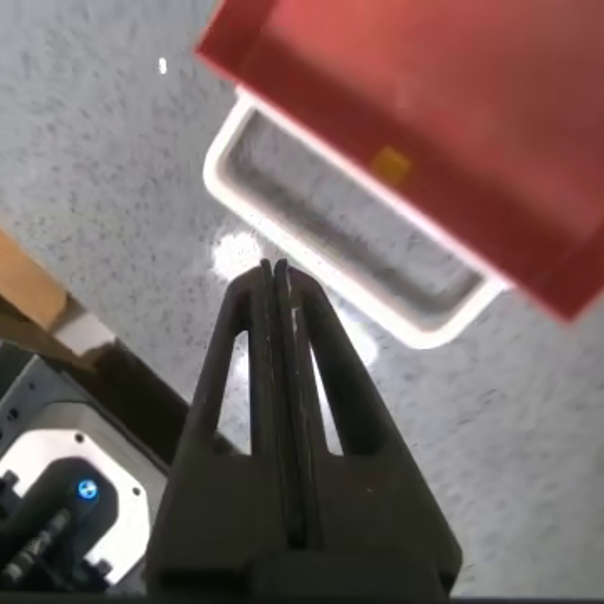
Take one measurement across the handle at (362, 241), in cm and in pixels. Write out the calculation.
Real span ≈ 15.0 cm
Endpoints: (220, 129), (467, 324)
Apparent span = √((467 − 220)² + (324 − 129)²) = 315 px
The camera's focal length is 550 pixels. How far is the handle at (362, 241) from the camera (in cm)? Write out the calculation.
Distance = focal length × real span ÷ apparent span = 550 × 15.0 ÷ 315 = 26.2 cm
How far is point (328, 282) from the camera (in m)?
0.283
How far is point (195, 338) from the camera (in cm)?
33.5
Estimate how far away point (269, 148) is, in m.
0.293
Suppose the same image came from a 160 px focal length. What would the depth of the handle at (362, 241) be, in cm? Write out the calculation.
Distance = focal length × real span ÷ apparent span = 160 × 15.0 ÷ 315 = 7.6 cm
